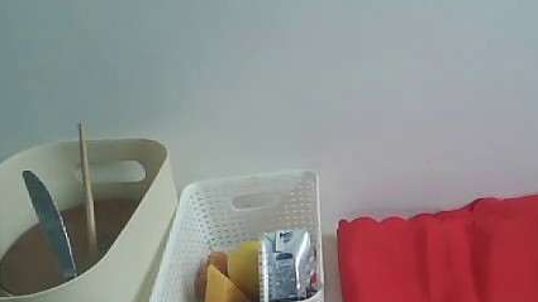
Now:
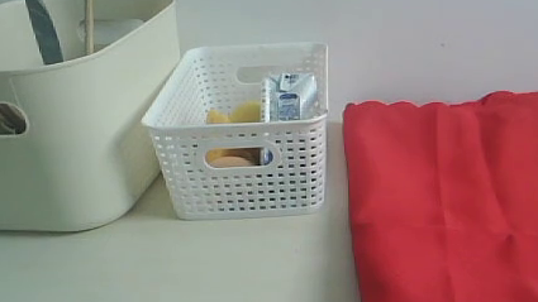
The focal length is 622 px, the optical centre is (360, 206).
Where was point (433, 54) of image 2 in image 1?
[420, 170]
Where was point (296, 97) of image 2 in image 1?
[292, 257]
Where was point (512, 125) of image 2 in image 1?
[499, 245]
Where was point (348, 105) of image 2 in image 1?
[341, 222]
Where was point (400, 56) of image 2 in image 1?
[389, 173]
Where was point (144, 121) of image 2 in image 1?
out of view
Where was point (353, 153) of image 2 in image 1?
[349, 292]
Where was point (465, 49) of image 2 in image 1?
[451, 164]
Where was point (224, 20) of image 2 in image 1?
[217, 154]
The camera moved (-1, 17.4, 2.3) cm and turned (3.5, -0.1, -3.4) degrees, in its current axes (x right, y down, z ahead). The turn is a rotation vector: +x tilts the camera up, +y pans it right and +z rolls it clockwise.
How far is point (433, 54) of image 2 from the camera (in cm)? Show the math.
Same point in image 1: (420, 170)
Lens distortion: small
Corrected for the turn = (420, 170) rotated by (-3.5, 0.1, 3.4) degrees = (422, 212)
Parallax in y = 212 - 54 = 158 px
Pixels from centre = 212 - 206 = 6 px
Depth = (focal length * move down - pixels from centre * move ahead) / parallax = (622 * 17.4 - 6 * 2.3) / 158 = (10822.8 - 13.8) / 158 = 10809 / 158 = 68.4 cm
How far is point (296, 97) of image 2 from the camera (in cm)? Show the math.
Same point in image 1: (292, 257)
Lens distortion: small
Corrected for the turn = (292, 257) rotated by (-3.5, 0.1, 3.4) degrees = (289, 291)
Parallax in y = 291 - 97 = 194 px
Pixels from centre = 291 - 206 = 85 px
Depth = (focal length * move down - pixels from centre * move ahead) / parallax = (622 * 17.4 - 85 * 2.3) / 194 = (10822.8 - 195.5) / 194 = 10627.3 / 194 = 54.8 cm
